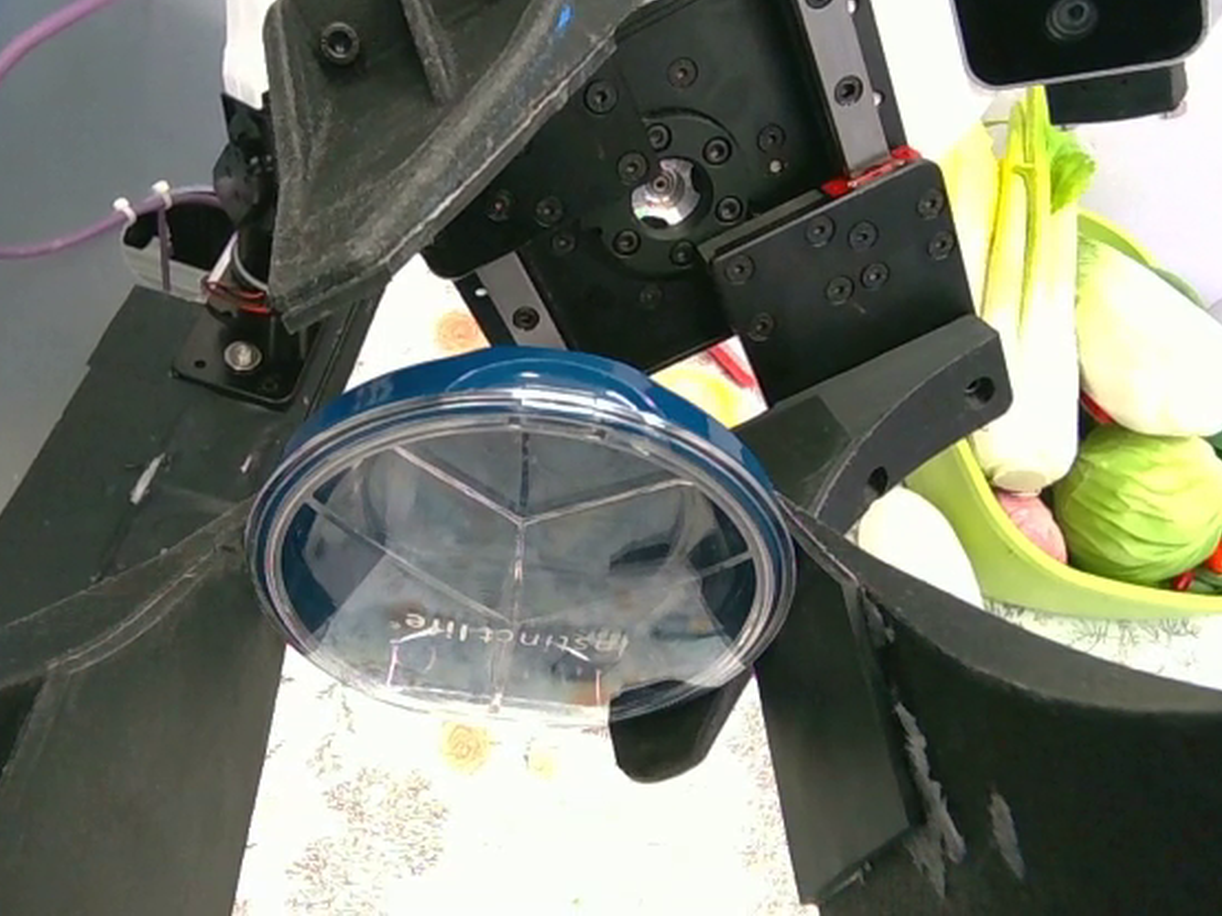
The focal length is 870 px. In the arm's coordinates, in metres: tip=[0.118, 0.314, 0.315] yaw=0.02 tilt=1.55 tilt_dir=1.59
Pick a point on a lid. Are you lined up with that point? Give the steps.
Lid: pixel (520, 547)
Going straight down, the gripper lands at: (341, 850)
Offset right in the image ≈ -0.008 m (as if seen from straight overhead; perspective puts the point's pixel right of the landing spot)
Offset up in the image ≈ -0.024 m (as if seen from straight overhead; perspective puts the point's pixel above the landing spot)
Image right, in the arm's axes = (cos(yaw), sin(yaw)) = (cos(0.02), sin(0.02)) = (1.000, 0.020)
Image up, in the arm's axes = (-sin(yaw), cos(yaw)) = (-0.020, 1.000)
Move = offset right × image right + offset up × image up = -0.008 × (1.000, 0.020) + (-0.024) × (-0.020, 1.000) = (-0.008, -0.024) m
New position = tip + move = (0.118, 0.314) + (-0.008, -0.024) = (0.110, 0.290) m
Length of the move = √((-0.008)² + (-0.024)²) = 0.025 m
Lined up (within 0.02 m)? 0.025 ≥ 0.02, so no
